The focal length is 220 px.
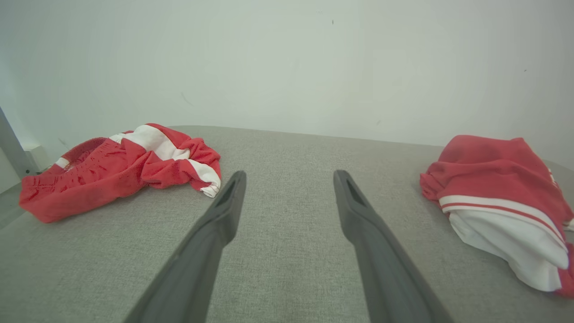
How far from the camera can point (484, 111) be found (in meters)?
0.66

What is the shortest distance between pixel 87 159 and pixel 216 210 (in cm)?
32.3

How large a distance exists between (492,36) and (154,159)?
862mm

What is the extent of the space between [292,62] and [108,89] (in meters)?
0.58

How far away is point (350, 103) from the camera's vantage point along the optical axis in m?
0.67

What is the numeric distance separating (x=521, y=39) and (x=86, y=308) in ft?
3.36

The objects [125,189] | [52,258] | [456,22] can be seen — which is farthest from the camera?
[456,22]

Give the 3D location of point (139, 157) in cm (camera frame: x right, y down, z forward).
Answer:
(-19.9, -1.9, 29.2)

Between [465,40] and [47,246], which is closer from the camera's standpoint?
[47,246]

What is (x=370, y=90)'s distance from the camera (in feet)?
2.11

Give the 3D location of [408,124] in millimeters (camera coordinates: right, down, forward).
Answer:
(386, -148, 688)

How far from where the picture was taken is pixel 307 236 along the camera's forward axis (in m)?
0.25

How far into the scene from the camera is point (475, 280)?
0.717 feet

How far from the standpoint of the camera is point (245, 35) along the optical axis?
58.7cm

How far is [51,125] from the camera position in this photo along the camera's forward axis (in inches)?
28.60

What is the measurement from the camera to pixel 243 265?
0.22 meters

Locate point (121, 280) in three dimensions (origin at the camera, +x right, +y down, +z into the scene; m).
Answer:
(-0.154, 0.101, 0.197)

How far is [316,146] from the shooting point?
0.44 metres

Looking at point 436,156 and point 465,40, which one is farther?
point 465,40

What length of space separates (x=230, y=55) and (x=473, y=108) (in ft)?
2.45

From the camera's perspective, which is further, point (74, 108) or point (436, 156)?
point (74, 108)

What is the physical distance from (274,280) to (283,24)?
614 mm

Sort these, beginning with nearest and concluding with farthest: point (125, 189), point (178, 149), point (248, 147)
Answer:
point (125, 189) → point (178, 149) → point (248, 147)
